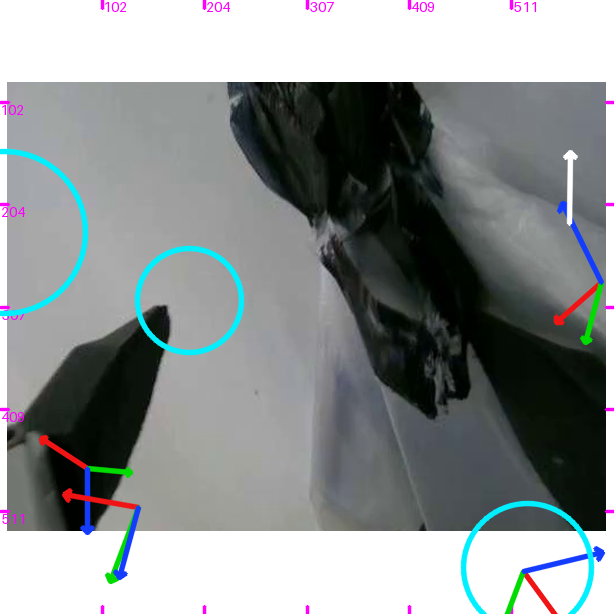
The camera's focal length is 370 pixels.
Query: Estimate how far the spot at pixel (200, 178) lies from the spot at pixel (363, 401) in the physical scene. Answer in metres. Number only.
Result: 0.114
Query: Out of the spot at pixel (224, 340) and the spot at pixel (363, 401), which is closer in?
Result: spot at pixel (363, 401)
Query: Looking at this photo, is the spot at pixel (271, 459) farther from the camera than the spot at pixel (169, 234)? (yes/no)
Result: Yes
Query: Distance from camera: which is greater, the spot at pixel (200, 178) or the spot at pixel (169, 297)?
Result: spot at pixel (169, 297)
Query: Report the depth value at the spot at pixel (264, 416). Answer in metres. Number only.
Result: 0.230
